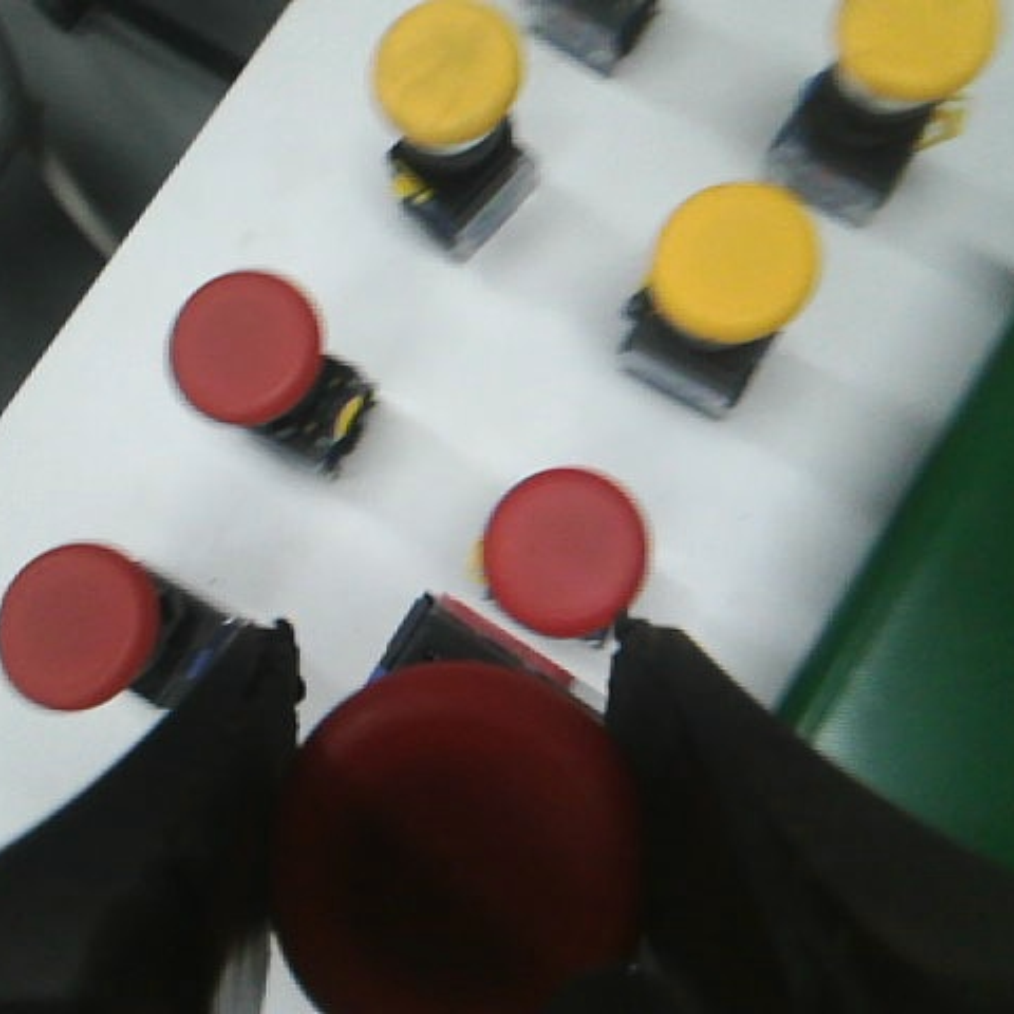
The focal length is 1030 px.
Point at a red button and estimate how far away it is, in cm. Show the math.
Position in the image: (455, 835)
Endpoints: (279, 837), (636, 837)
Apparent size = 636 - 279 = 357 px
True size ≈ 3.6 cm
Depth = focal length × true size / apparent size = 1030 × 3.6 / 357 = 10.4 cm
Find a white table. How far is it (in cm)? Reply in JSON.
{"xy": [410, 404], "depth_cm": 32.1}
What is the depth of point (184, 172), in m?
0.344
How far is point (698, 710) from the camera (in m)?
0.097
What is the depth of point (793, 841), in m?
0.074
